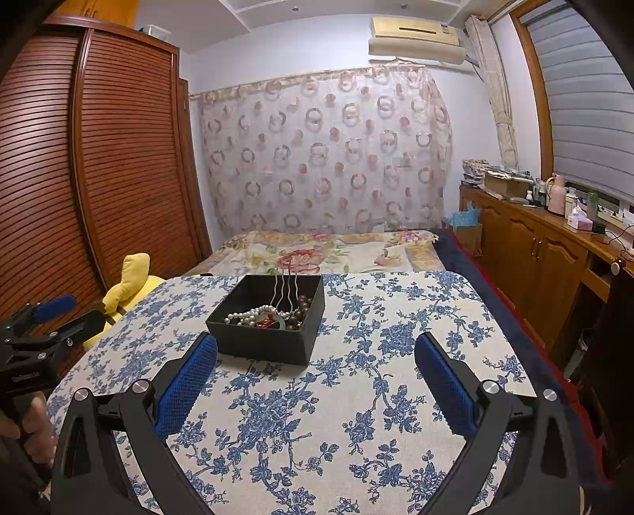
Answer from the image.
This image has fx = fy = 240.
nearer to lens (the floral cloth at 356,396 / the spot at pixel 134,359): The floral cloth at 356,396
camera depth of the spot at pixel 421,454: 15.3 cm
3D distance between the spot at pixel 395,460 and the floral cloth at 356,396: 8.5 cm
